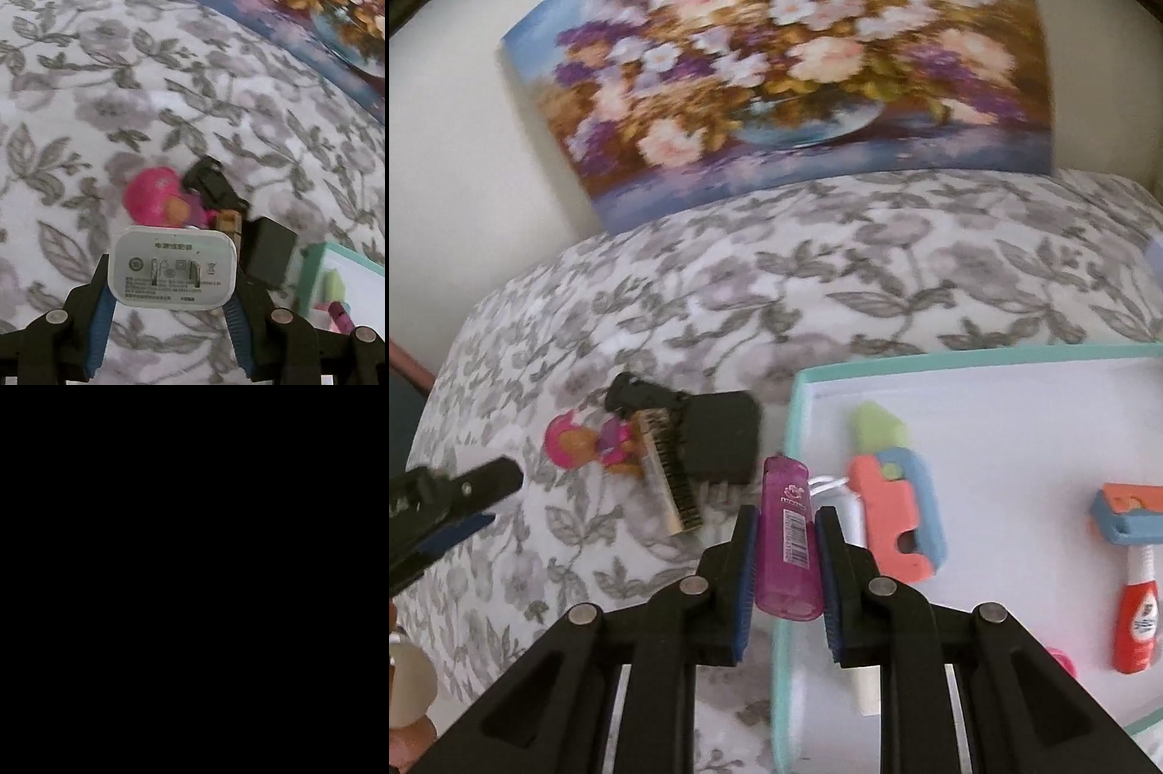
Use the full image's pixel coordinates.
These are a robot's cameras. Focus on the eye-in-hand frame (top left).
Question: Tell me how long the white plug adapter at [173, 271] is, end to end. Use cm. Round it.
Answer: That's around 4 cm.

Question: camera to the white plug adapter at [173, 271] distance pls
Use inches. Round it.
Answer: It's 3 in away.

